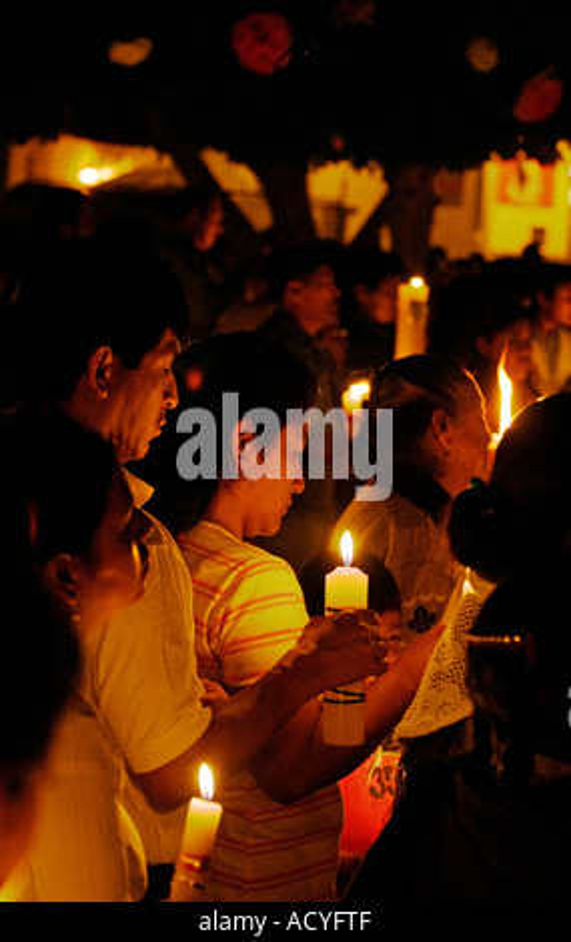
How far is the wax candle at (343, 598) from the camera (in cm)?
221.1
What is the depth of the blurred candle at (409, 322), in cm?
444.9
